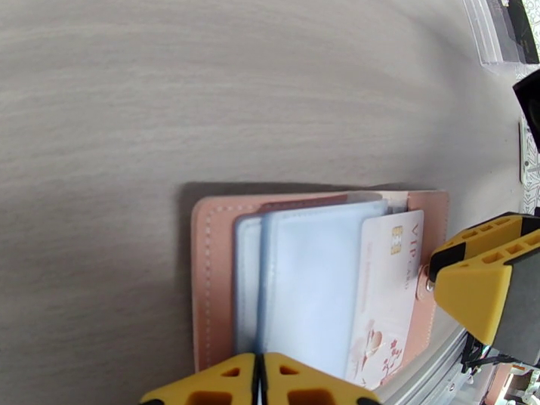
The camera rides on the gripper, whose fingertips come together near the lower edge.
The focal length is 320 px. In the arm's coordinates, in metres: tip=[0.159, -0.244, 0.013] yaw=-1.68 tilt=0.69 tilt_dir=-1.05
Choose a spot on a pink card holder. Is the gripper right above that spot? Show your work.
Pink card holder: at (211, 295)
Spot straight below the gripper: (242, 359)
Gap right in the picture ~ -0.013 m
Gap up in the picture ~ 0.028 m
Picture right, in the arm's axes = (cos(yaw), sin(yaw)) = (cos(-1.68), sin(-1.68)) = (-0.109, -0.994)
Picture up, in the arm's axes = (-sin(yaw), cos(yaw)) = (0.994, -0.109)
Move = gap right * picture right + gap up * picture up = -0.013 * (-0.109, -0.994) + 0.028 * (0.994, -0.109) = (0.029, 0.010) m
New position = tip + move = (0.159, -0.244) + (0.029, 0.010) = (0.188, -0.234) m
Distance to move = sqrt(0.029**2 + 0.010**2) = 0.031 m
Lined up (within 0.02 m)? 0.031 >= 0.02, so no
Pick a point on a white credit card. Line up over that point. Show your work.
White credit card: at (384, 295)
Spot straight below the gripper: (242, 359)
Gap right in the picture ~ 0.065 m
Gap up in the picture ~ 0.010 m
Picture right, in the arm's axes = (cos(yaw), sin(yaw)) = (cos(-1.68), sin(-1.68)) = (-0.109, -0.994)
Picture up, in the arm's axes = (-sin(yaw), cos(yaw)) = (0.994, -0.109)
Move = gap right * picture right + gap up * picture up = 0.065 * (-0.109, -0.994) + 0.010 * (0.994, -0.109) = (0.003, -0.066) m
New position = tip + move = (0.159, -0.244) + (0.003, -0.066) = (0.162, -0.310) m
Distance to move = sqrt(0.003**2 + (-0.066)**2) = 0.066 m
Lined up already (within 0.02 m)? 0.066 >= 0.02, so no
